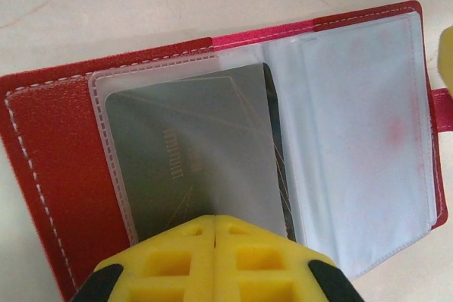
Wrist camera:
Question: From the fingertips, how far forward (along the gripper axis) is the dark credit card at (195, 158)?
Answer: 0.3 in

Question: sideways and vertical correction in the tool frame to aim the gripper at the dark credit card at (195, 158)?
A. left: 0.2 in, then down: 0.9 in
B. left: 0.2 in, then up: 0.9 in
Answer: B.

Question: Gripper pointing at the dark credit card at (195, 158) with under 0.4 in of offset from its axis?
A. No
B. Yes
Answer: A.

